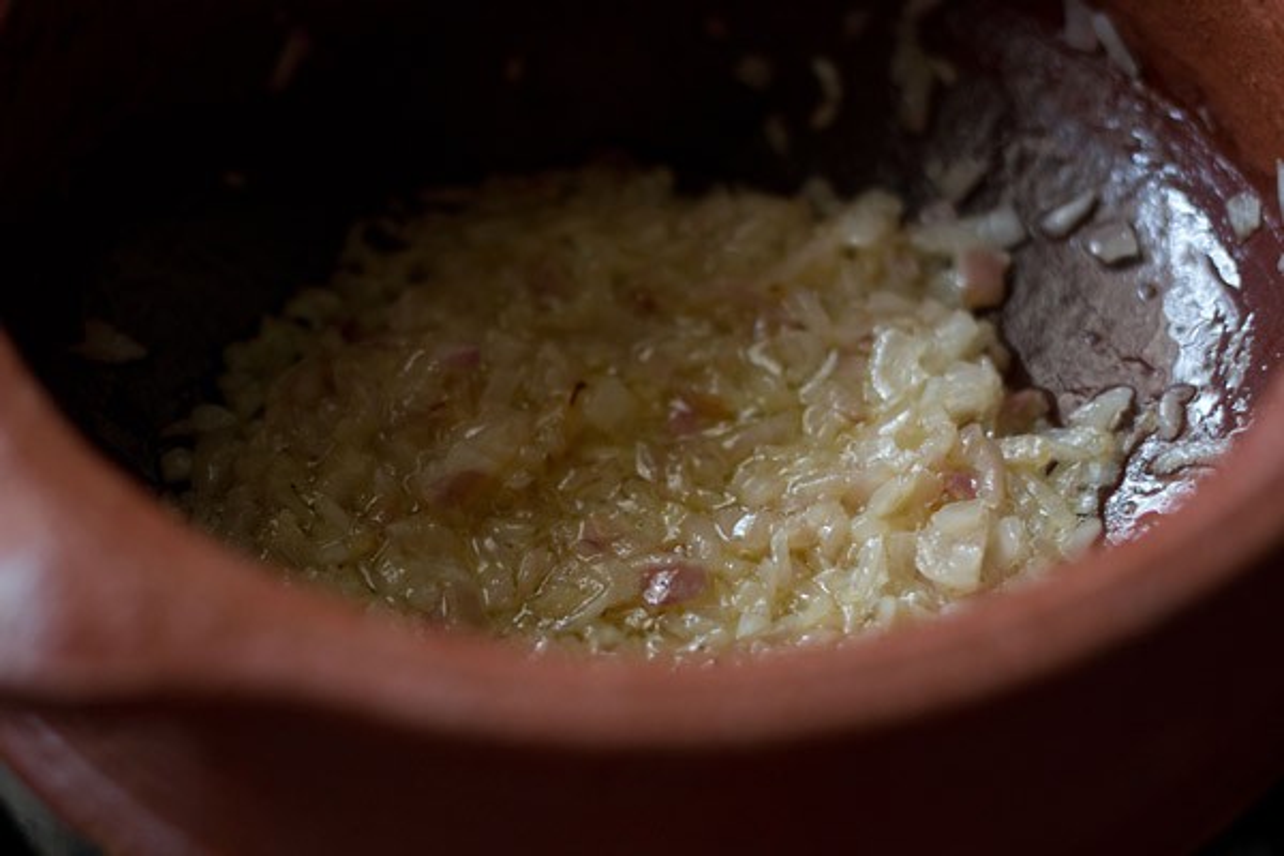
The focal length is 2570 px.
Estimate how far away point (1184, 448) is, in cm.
35.4
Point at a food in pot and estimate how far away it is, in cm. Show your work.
Pixel: (653, 416)
Opposite edges: (191, 416), (1116, 424)
Span in pixels = √((1116 - 191)² + (424 - 416)²) = 925 px
Actual span ≈ 13.0 cm
Distance = focal length · actual span / span in pixels = 2570 · 13.0 / 925 = 36.1 cm
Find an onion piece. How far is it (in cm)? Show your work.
Pixel: (972, 232)
Opposite edges: (912, 240), (1023, 225)
Span in pixels = √((1023 - 912)² + (240 - 225)²) = 112 px
Actual span ≈ 1.7 cm
Distance = focal length · actual span / span in pixels = 2570 · 1.7 / 112 = 39.0 cm
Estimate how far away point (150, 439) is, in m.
0.361
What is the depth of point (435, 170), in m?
0.403
